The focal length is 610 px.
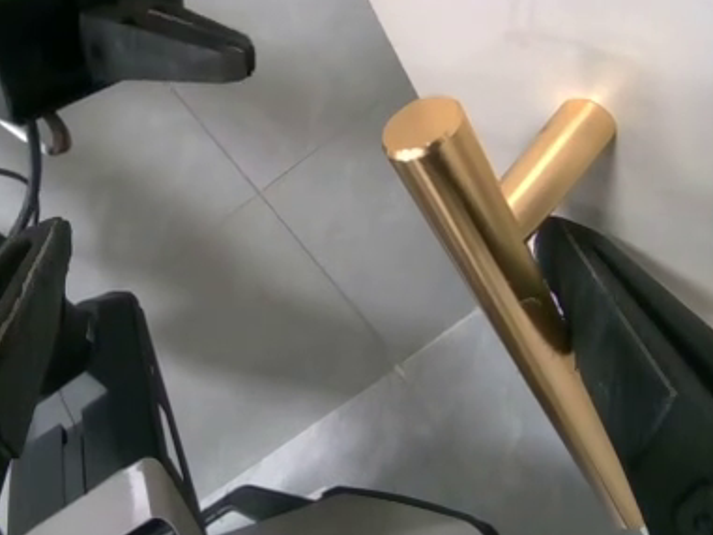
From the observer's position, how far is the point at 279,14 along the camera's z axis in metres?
0.567

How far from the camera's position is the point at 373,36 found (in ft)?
2.041

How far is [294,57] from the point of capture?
1.961 feet

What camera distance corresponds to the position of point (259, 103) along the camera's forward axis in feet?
2.028

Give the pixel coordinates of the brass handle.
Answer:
[487,257]

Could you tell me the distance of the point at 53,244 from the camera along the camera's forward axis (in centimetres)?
11.4

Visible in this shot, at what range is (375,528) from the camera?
0.677 m
